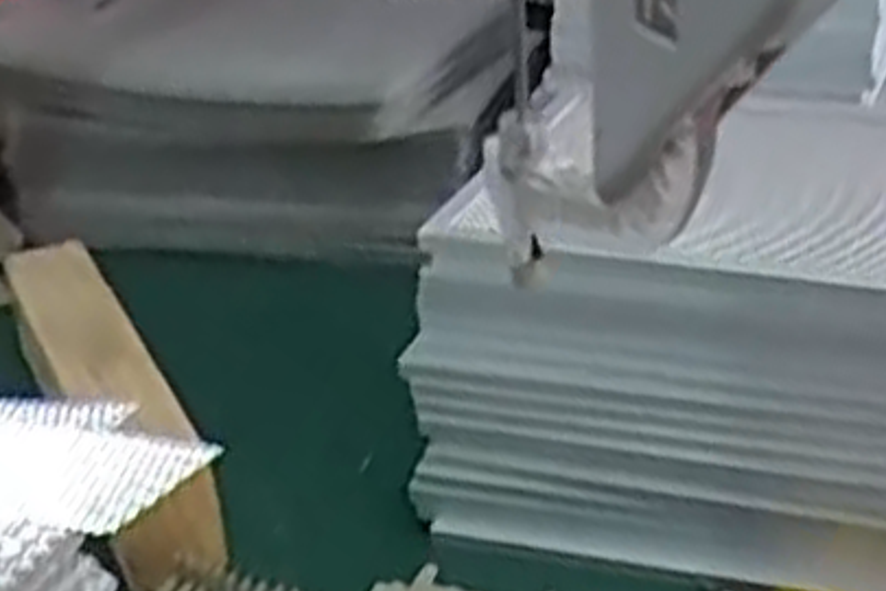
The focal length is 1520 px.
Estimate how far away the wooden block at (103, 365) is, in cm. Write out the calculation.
Edges: (44, 246), (188, 571)
Real size ~ 18.7 cm
Size in the image = sqrt((188 - 44)**2 + (571 - 246)**2) = 355 px
Depth = focal length * real size / size in the image = 1520 * 18.7 / 355 = 80.1 cm
